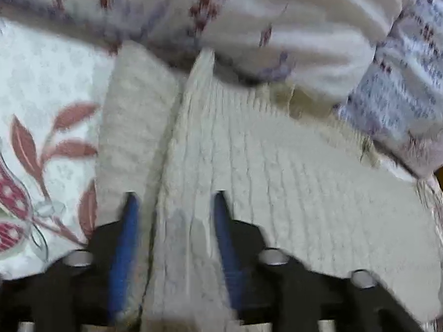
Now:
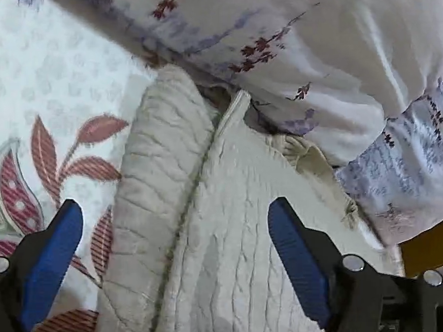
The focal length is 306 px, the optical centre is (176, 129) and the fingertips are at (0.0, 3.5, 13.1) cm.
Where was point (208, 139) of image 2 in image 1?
[178, 102]
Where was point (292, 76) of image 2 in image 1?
[248, 23]
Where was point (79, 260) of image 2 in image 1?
[69, 230]
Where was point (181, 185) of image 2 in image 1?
[154, 147]
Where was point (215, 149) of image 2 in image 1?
[184, 109]
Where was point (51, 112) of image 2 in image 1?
[26, 111]
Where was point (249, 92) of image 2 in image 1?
[211, 50]
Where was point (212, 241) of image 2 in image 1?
[197, 191]
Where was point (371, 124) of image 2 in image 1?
[353, 52]
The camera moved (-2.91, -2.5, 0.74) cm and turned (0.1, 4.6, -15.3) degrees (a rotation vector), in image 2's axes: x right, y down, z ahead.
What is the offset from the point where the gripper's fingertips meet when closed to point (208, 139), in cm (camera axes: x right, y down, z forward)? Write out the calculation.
Match in image 1: (178, 102)
Lens distortion: small
With the camera's turn undone = (178, 102) rotated by (-0.1, -4.6, 15.3) degrees = (161, 101)
Parallax in x = 161 - 208 = -47 px
Pixels from centre = 161 - 176 = -15 px
Depth = (focal length × move right - pixels from centre × move ahead) / parallax = (306 × (-2.91) - (-15) × 0.74) / (-47) = (-890.46 - (-11.1)) / (-47) = -879.36 / (-47) = 18.7 cm
Right of the camera = (x - centre x) × depth / focal length = (208 - 176) × 18.7 / 306 = 2.0 cm
Down from the camera = (y - centre y) × depth / focal length = (139 - 129) × 18.7 / 306 = 0.6 cm
Offset = (right, down, depth) - fingertips = (2.0, 0.6, 18.7) - (0.0, 3.5, 13.1) = (2.0, -2.9, 5.6) cm
Would closing now pinch that exact spot? no
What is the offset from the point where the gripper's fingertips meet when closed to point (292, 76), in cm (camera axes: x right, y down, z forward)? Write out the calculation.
Match in image 1: (248, 23)
Lens distortion: small
With the camera's turn undone = (248, 23) rotated by (-0.1, -4.6, 15.3) degrees = (247, 45)
Parallax in x = 247 - 292 = -45 px
Pixels from centre = 247 - 176 = 71 px
Depth = (focal length × move right - pixels from centre × move ahead) / parallax = (306 × (-2.91) - 71 × 0.74) / (-45) = (-890.46 - 52.54) / (-45) = -943 / (-45) = 21.0 cm
Right of the camera ≈ 8.5 cm
Down from the camera ≈ -3.9 cm
Offset = (right, down, depth) - fingertips = (8.5, -3.9, 21.0) - (0.0, 3.5, 13.1) = (8.5, -7.4, 7.9) cm
Would closing now pinch that exact spot? no
